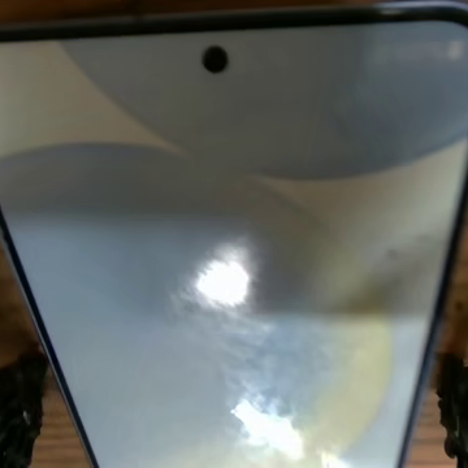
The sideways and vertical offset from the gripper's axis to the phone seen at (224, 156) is 2 mm left and 55 mm up.
